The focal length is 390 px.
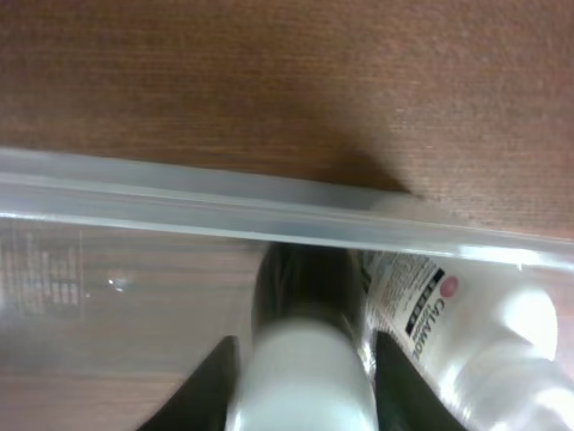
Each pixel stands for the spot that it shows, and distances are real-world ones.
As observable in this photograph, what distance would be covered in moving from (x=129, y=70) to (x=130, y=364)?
0.15 m

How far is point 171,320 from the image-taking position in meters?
0.20

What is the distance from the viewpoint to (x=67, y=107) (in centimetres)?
16.5

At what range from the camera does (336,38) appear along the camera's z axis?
16.8 centimetres

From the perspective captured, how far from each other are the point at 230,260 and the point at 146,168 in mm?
59

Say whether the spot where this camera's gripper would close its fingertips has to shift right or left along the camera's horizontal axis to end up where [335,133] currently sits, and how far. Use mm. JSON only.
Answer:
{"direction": "right", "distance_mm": 22}

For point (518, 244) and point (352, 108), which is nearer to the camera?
point (352, 108)

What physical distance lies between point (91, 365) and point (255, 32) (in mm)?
184

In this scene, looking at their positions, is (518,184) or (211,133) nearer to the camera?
(211,133)

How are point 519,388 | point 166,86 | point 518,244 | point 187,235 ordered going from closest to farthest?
point 519,388
point 166,86
point 187,235
point 518,244

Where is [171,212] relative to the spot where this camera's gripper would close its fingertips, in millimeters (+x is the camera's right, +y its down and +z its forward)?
(-55, -36, 88)

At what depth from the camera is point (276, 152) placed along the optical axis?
180mm

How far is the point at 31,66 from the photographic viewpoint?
0.524ft

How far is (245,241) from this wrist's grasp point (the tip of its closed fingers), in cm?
10.1

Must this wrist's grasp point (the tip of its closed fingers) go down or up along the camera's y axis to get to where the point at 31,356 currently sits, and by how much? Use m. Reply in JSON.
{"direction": "down", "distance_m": 0.038}

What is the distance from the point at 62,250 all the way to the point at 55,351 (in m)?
0.06

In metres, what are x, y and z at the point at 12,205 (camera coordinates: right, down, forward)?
(-0.123, -0.005, 0.173)

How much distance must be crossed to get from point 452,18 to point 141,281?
0.19m

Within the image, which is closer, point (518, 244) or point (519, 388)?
point (519, 388)

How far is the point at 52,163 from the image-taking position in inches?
6.75

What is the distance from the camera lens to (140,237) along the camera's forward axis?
0.18m

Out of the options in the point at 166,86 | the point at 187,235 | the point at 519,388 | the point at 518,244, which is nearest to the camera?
the point at 519,388

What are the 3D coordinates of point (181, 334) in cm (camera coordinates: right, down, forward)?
(-5.5, 6.2, 20.3)

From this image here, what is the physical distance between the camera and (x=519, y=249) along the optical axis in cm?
20.8

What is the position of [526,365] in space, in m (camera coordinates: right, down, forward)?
(0.055, 0.034, 0.088)

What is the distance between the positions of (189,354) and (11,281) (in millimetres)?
93

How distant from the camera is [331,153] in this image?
0.599 feet
